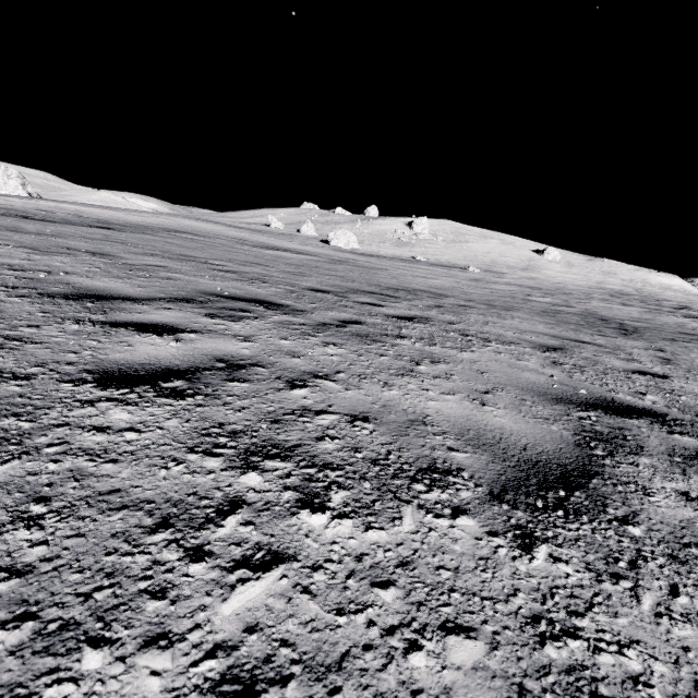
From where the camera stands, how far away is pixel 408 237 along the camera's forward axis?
61938mm

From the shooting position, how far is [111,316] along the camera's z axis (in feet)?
9.70

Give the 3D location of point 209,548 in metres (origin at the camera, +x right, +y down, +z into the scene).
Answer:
(-0.40, 0.57, 1.00)

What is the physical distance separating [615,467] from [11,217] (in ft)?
54.2

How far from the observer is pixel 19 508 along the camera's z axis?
1.02 metres

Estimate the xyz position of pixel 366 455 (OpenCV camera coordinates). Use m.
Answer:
(0.08, 0.49, 1.59)

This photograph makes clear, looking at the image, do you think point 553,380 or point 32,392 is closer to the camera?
point 32,392

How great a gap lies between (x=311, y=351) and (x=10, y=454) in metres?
1.98

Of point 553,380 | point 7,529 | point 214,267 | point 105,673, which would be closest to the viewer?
point 105,673

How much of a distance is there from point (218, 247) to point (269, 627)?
15.1 meters

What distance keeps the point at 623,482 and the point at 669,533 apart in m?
0.35

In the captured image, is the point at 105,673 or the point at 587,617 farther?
the point at 587,617

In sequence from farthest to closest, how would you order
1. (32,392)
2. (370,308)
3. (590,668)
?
(370,308) > (32,392) > (590,668)

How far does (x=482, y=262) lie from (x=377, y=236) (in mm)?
18294

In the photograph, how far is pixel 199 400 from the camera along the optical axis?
5.98 feet

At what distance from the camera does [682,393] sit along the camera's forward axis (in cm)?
385

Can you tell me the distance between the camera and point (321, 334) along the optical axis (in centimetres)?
359

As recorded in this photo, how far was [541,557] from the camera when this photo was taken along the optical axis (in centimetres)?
117

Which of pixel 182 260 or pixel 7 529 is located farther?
pixel 182 260

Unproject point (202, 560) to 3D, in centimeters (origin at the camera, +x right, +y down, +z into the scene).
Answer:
(-40, 58, 96)

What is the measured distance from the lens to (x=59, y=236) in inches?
324

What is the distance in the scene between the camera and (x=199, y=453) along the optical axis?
140cm

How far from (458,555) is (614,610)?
45 cm
